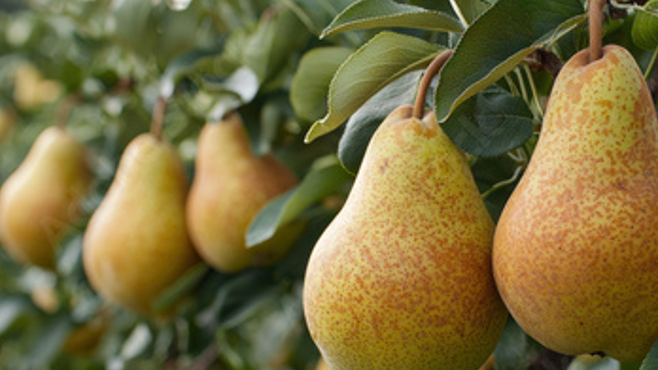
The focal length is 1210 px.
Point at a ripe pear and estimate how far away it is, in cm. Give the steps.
Pixel: (604, 219)
Opposite edges: (604, 352), (607, 46)
Size in the image = √((607 - 604)² + (352 - 46)²) = 306 px
Physical size ≈ 10.4 cm
Distance = focal length × physical size / size in the image = 1210 × 10.4 / 306 = 41.1 cm
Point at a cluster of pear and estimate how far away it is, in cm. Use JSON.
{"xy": [537, 257], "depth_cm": 40.5}
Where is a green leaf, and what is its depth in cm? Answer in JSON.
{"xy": [502, 44], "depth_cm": 42.9}
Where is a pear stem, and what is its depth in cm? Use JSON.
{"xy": [598, 17], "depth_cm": 43.1}
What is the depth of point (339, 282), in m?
0.430
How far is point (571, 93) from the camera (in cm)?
43.4
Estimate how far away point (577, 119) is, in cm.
42.8
